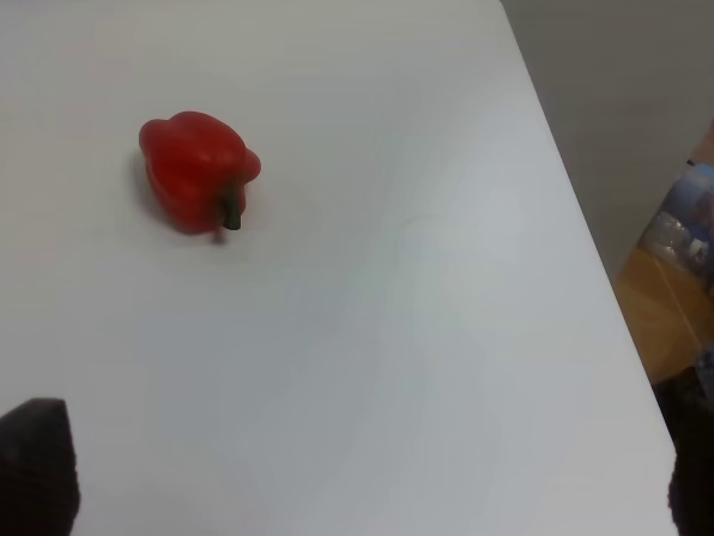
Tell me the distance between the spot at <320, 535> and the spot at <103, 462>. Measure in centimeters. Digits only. 11.0
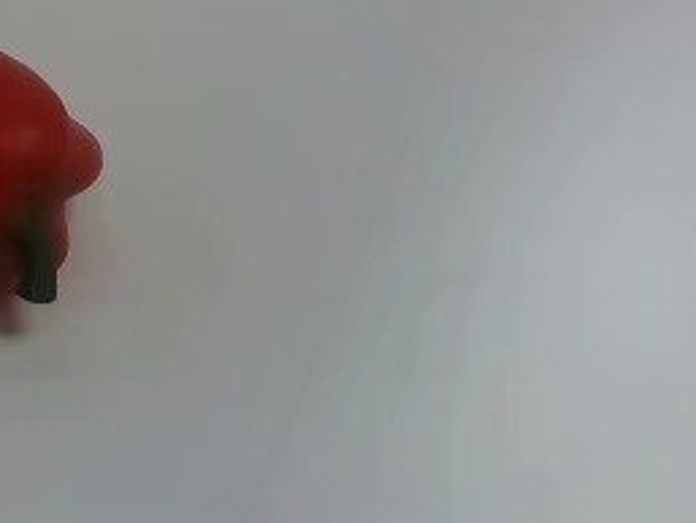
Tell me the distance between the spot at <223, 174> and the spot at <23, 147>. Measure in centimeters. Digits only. 7.8
